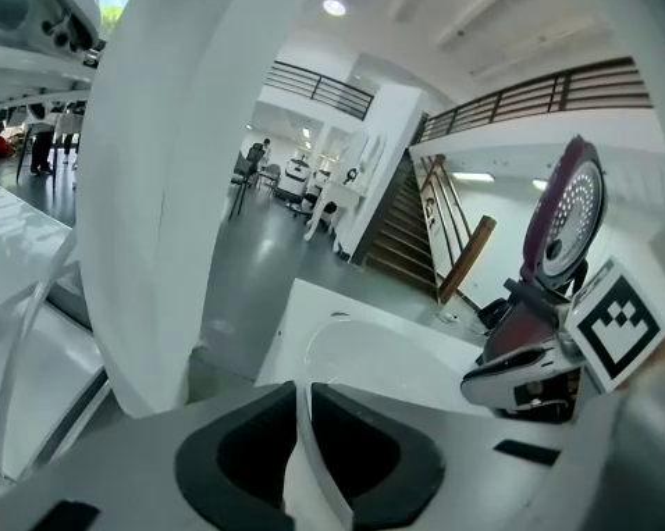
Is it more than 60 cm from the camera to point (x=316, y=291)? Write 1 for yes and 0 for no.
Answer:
0
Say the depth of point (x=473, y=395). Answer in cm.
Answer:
Approximately 16.4 cm.
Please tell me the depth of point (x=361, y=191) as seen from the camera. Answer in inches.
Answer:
The camera is 93.7 in from point (x=361, y=191).
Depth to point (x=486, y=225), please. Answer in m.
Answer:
Depth: 2.362 m.
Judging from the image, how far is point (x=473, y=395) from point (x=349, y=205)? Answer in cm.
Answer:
I get 238.6 cm.
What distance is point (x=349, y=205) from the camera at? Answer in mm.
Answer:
The camera is 2405 mm from point (x=349, y=205).
